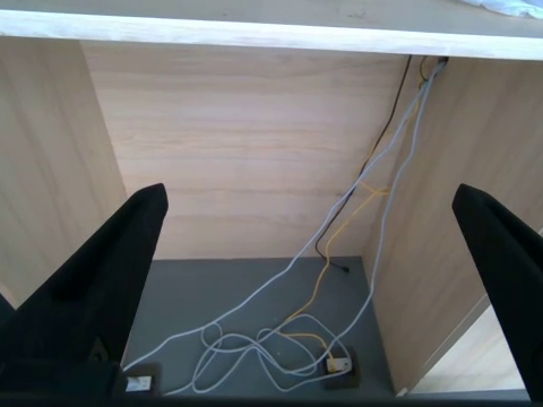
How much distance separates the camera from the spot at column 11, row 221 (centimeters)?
Roughly 58.4 centimeters
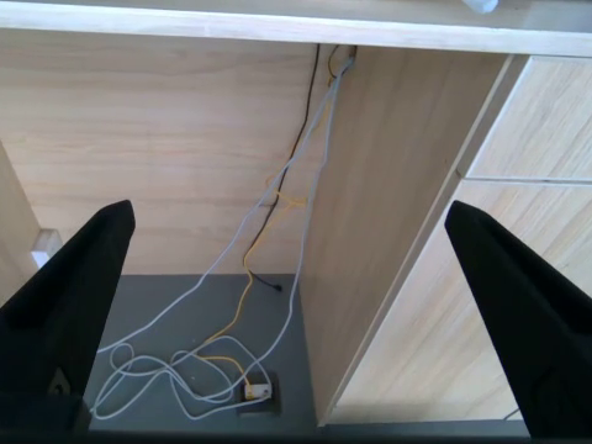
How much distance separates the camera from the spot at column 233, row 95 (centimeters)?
Roughly 87.1 centimeters
